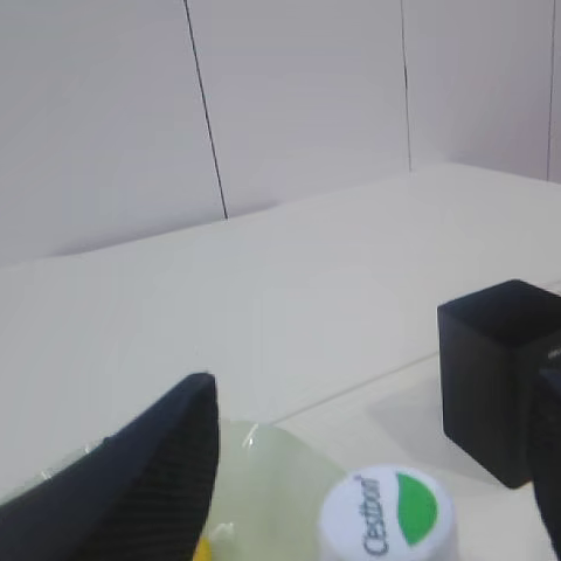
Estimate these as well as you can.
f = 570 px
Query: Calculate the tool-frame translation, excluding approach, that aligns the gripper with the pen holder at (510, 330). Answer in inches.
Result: Right by 3.5in, down by 3.7in
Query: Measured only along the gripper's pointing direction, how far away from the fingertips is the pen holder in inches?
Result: 8.5in
